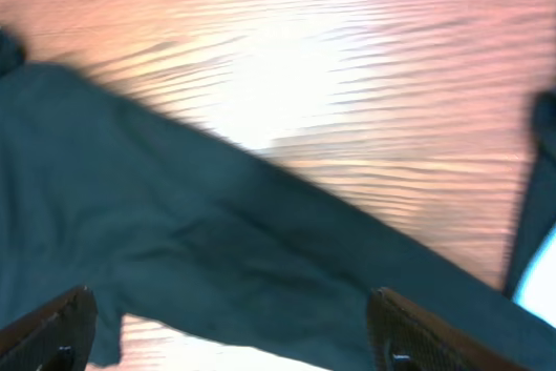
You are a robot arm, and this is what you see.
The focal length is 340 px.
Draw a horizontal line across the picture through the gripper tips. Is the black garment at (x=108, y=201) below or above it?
Above.
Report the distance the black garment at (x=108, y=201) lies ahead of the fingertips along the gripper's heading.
24.5 cm.
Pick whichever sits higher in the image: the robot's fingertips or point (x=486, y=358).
The robot's fingertips.
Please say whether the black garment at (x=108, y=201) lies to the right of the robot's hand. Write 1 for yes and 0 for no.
0
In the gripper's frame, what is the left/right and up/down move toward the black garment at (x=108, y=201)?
13.0 cm to the left, then 9.8 cm down.
